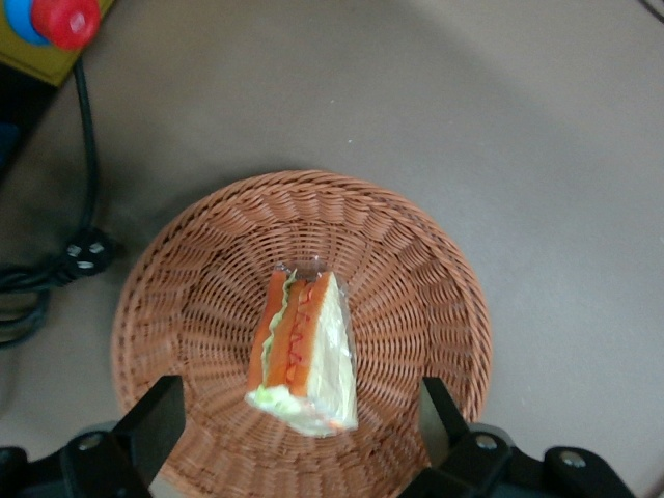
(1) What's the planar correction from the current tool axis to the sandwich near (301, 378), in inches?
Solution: Left: 0.3 in; down: 1.2 in.
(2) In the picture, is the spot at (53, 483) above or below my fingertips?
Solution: Below.
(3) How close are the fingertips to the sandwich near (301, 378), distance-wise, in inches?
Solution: Approximately 2.8 in.
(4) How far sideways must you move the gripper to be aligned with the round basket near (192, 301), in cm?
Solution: Left: 10.8 cm.
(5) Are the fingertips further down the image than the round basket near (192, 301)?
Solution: Yes.
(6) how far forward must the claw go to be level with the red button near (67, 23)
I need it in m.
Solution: Approximately 0.121 m.
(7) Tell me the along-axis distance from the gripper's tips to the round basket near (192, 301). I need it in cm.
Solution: Approximately 17.8 cm.
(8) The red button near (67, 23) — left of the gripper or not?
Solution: Yes.
